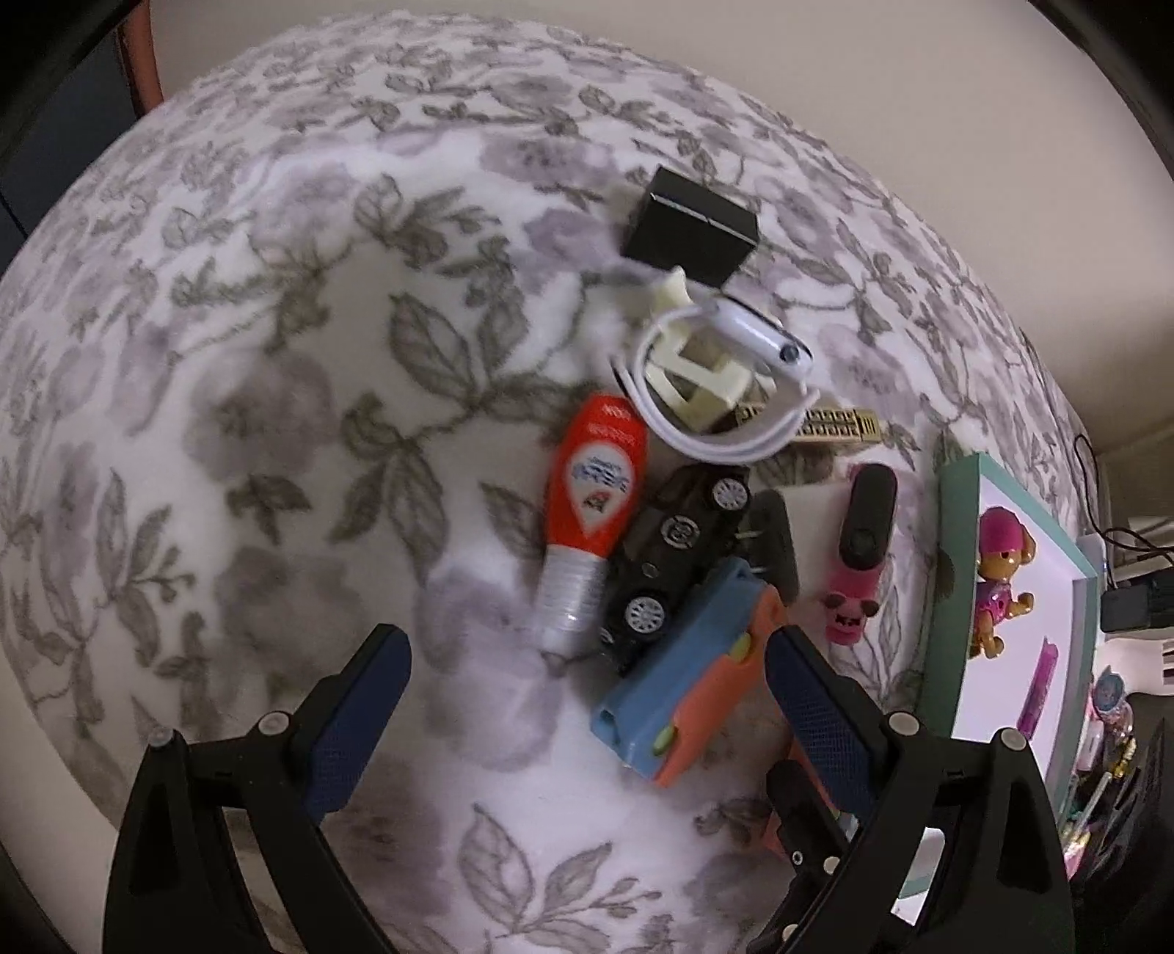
Q1. For the log: distance between the black box at 682,223 and the black toy car at 687,528 (centimeters)? Tell me briefly.
A1. 12.6 cm or so.

Q2. open gripper how much for the black toy car at 687,528 (centimeters)? Tell me briefly.
A2. About 2.6 cm, judging by the image.

Q3. Compare the depth of the black box at 682,223 and the orange glue tube at 593,492. Which is farther? Tell me briefly.
A3. The black box is more distant.

